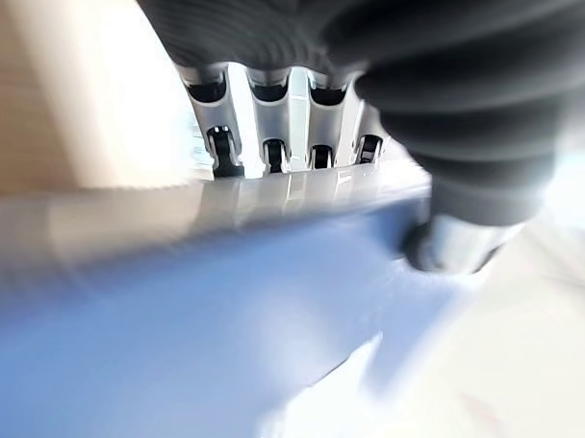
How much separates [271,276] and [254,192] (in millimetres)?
20

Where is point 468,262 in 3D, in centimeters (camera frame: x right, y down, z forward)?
(4.2, 1.1, 7.1)

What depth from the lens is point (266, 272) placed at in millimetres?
62

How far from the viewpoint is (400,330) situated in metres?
0.109

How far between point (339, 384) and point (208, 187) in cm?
7.6

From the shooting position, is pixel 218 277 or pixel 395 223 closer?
pixel 218 277

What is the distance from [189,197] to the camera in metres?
0.066

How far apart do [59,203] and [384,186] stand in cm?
7.3

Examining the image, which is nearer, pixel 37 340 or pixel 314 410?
pixel 37 340

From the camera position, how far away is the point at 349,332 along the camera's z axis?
3.47 inches

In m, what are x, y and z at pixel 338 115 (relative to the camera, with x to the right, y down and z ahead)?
(0.018, -0.040, 0.120)

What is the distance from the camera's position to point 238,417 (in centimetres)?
7.4

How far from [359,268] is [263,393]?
41 millimetres

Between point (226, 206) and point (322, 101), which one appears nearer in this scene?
point (226, 206)

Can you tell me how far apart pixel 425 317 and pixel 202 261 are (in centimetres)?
9.8

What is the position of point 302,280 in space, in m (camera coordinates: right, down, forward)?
(0.002, 0.014, 0.069)

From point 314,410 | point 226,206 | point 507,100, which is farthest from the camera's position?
point 314,410

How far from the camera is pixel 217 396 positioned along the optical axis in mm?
67

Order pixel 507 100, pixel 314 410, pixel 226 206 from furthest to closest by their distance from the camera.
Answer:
pixel 314 410 > pixel 226 206 > pixel 507 100

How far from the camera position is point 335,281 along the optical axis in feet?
0.248

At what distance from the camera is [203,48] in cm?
6.7

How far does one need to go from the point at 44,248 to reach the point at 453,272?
0.283 feet

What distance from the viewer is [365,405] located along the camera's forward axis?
12.1 cm
